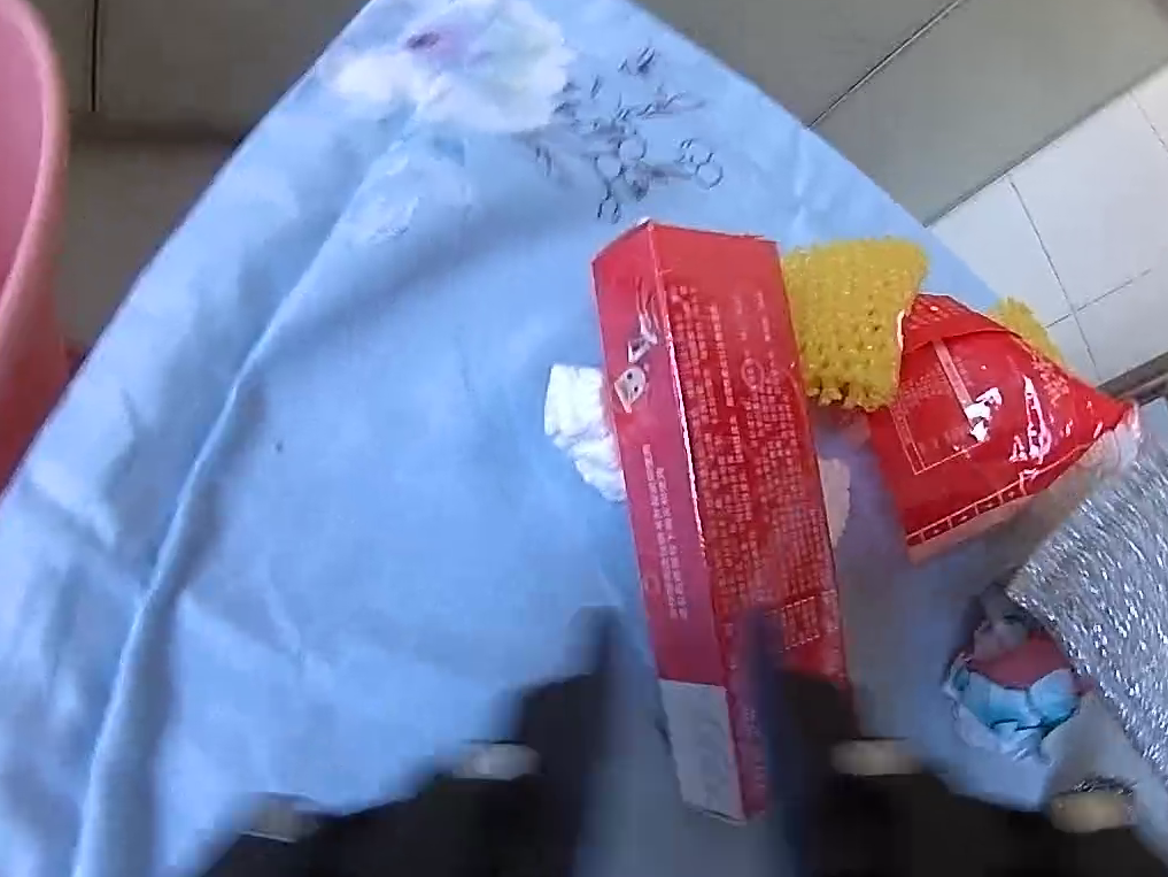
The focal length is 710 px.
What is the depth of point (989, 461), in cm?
20.8
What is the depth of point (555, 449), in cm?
17.2
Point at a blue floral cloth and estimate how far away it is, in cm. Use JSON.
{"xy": [256, 475], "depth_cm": 12.5}
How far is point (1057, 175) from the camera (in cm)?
89.8
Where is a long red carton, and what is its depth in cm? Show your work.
Position in the image: (727, 475)
Endpoints: (633, 534), (822, 496)
Size in pixels = sqrt((822 - 633)^2 + (534 - 496)^2) = 193 px
Physical size ≈ 4.3 cm
Distance = focal length * physical size / size in pixels = 710 * 4.3 / 193 = 15.8 cm
